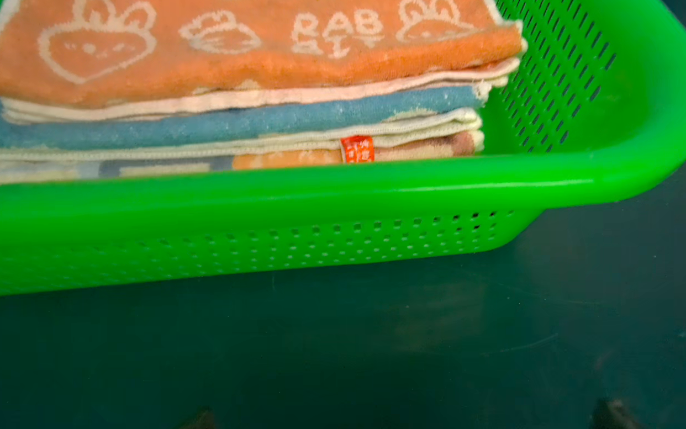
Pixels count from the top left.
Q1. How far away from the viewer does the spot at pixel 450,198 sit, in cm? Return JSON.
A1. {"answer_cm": 10.6}

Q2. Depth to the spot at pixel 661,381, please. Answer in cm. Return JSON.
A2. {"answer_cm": 14.3}

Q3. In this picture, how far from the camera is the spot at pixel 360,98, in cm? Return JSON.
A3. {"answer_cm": 18.2}

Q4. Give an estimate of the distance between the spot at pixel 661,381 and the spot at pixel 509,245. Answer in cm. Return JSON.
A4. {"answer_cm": 8.1}

